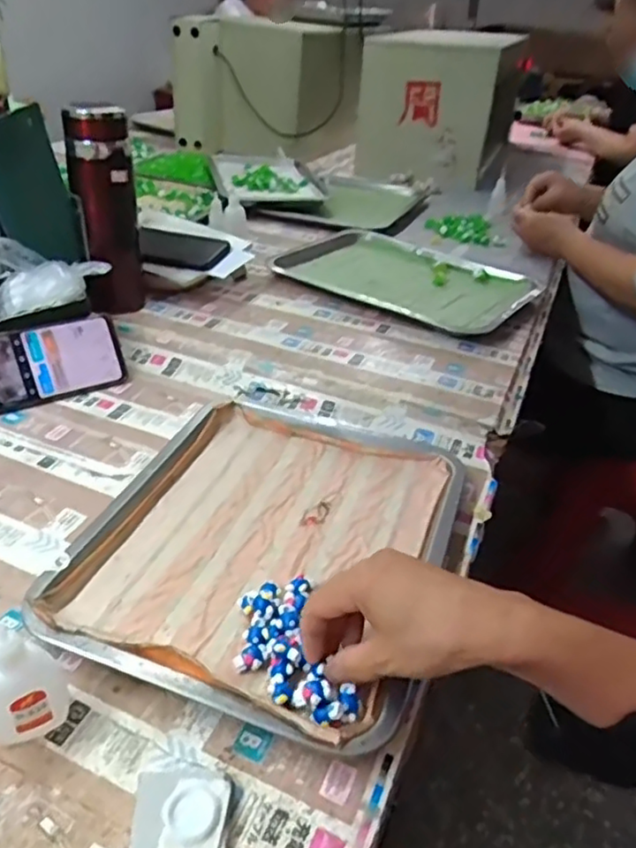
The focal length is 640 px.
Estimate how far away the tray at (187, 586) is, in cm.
52.8
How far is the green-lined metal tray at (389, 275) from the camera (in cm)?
93.2
